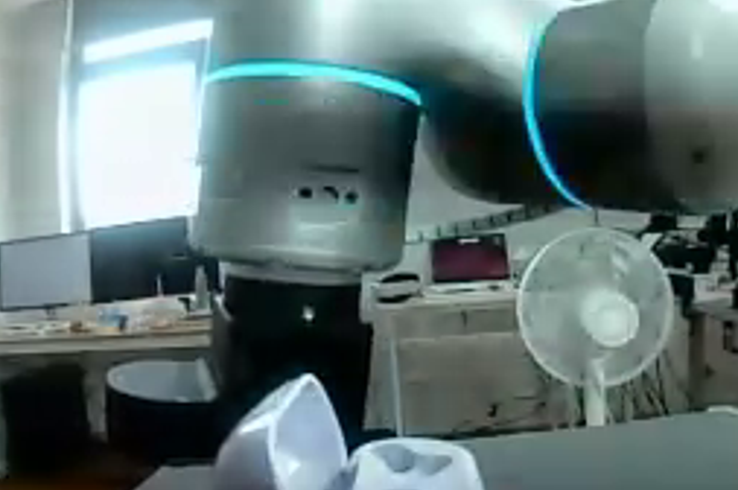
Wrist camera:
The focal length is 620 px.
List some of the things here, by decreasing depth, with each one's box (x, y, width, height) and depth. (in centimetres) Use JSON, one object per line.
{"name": "computer monitor", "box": [432, 233, 78, 50], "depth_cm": 264.7}
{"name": "computer monitor", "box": [90, 216, 129, 87], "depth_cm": 252.3}
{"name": "white electric fan", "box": [516, 228, 158, 198], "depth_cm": 111.4}

